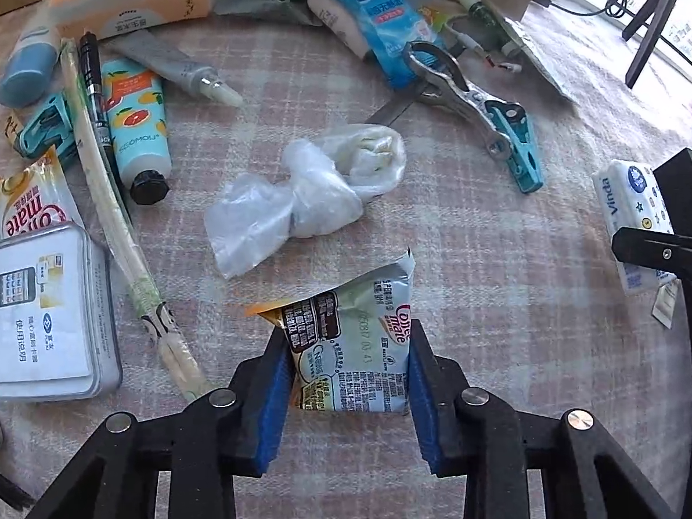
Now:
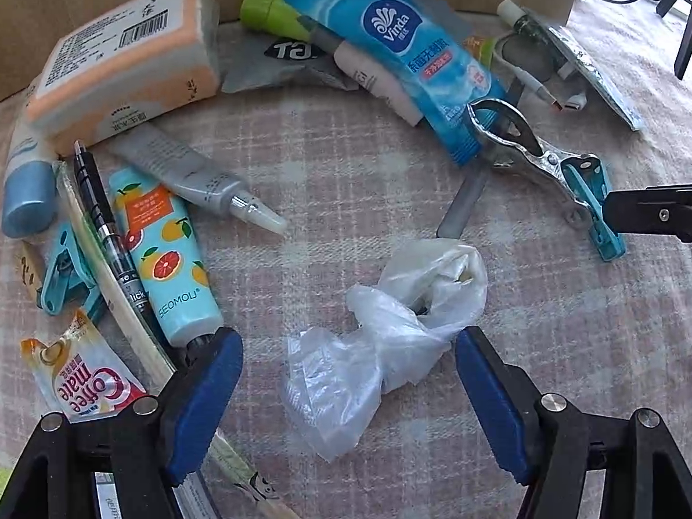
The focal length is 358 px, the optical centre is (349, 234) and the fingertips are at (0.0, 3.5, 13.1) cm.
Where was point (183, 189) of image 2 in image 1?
[164, 70]
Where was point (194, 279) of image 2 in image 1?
[156, 129]
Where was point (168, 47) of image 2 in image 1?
out of view
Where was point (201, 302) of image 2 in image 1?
[157, 144]
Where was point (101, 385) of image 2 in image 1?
[47, 220]
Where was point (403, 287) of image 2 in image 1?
[330, 146]
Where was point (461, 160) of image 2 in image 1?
[396, 86]
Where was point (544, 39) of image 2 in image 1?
[492, 21]
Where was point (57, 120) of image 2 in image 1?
[73, 12]
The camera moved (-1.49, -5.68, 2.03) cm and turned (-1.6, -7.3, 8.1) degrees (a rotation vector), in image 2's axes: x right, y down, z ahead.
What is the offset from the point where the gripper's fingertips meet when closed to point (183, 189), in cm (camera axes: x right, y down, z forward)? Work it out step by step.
Same point in image 1: (164, 70)
Lens distortion: too large to triangulate
Depth by eye: about 14.0 cm
Right of the camera: about -7.1 cm
Down from the camera: about -1.9 cm
Offset = (right, down, depth) - fingertips = (-7.1, -1.9, 14.0) - (0.0, 3.5, 13.1) = (-7.1, -5.4, 0.9) cm
Between the fingers? no
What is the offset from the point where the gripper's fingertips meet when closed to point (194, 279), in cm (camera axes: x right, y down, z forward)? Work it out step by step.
Same point in image 1: (156, 129)
Lens distortion: too large to triangulate
Depth by eye: about 12.7 cm
Right of the camera: about -6.0 cm
Down from the camera: about 1.7 cm
Offset = (right, down, depth) - fingertips = (-6.0, 1.7, 12.7) - (0.0, 3.5, 13.1) = (-6.0, -1.8, -0.4) cm
Between the fingers? no
